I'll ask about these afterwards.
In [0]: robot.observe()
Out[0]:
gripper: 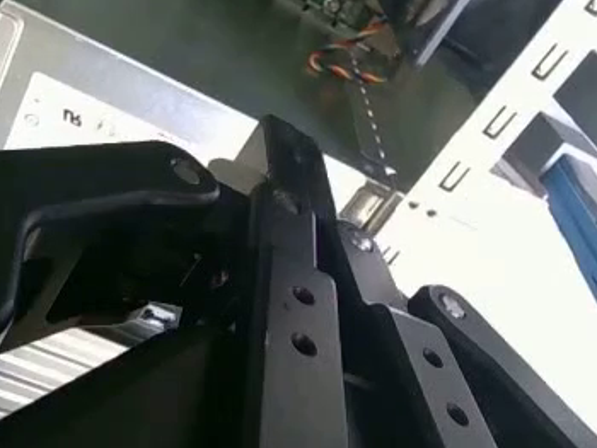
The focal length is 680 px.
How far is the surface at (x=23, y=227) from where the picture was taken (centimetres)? The depth is 8.0 cm.
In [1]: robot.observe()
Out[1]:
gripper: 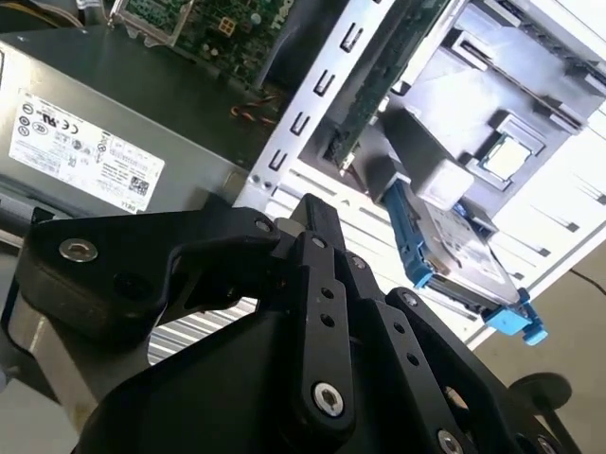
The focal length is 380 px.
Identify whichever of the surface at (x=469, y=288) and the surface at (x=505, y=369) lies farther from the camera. The surface at (x=505, y=369), it's more distant.
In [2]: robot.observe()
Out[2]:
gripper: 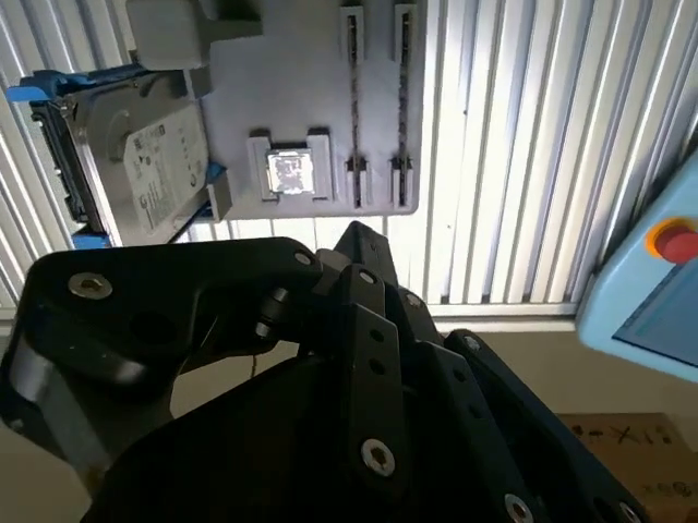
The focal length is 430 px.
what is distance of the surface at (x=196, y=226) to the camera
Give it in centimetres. Somewhere near 39.1 cm.
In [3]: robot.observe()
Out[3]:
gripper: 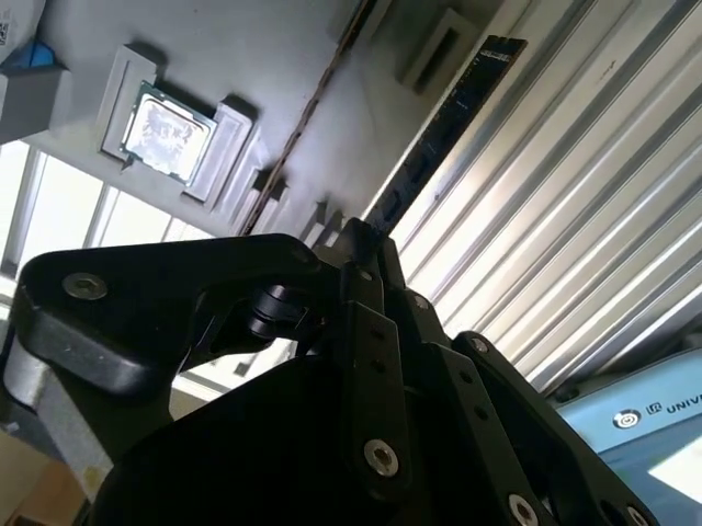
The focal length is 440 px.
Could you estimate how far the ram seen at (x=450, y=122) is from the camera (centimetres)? Somewhere near 13.3 cm.
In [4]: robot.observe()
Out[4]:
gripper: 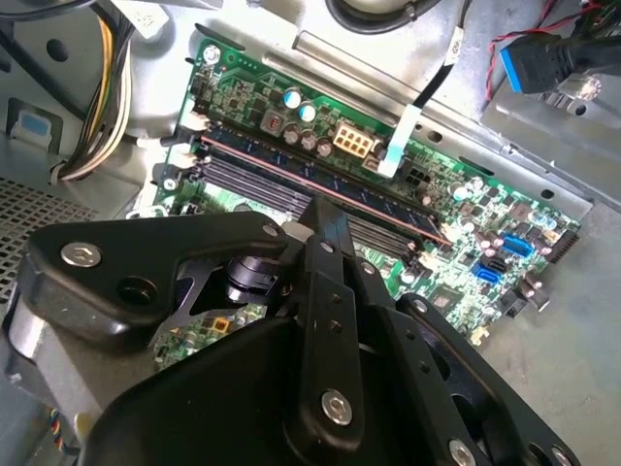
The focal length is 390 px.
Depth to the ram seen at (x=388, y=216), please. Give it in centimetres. The depth is 19.2 cm.
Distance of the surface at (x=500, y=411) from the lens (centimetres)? Somewhere near 8.6 cm.
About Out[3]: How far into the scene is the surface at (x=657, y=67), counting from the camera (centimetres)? About 20.9 cm.
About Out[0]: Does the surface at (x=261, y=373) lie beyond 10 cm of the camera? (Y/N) N.
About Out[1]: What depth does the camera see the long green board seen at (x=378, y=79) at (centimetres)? Maybe 28.3 cm.
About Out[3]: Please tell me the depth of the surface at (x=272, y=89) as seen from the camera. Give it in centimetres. Maybe 20.6 cm.
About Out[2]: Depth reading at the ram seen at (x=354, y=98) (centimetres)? Around 32.4 cm.
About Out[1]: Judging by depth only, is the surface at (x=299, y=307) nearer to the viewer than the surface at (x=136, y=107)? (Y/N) Y.
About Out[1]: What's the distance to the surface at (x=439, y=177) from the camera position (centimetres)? The surface at (x=439, y=177) sits about 22.5 cm away.
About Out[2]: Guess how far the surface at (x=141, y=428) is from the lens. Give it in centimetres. I'd estimate 6.6 cm.
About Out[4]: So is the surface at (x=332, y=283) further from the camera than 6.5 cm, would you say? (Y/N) Y.
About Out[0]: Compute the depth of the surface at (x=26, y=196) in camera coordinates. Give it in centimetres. It's roughly 8.4 cm from the lens.
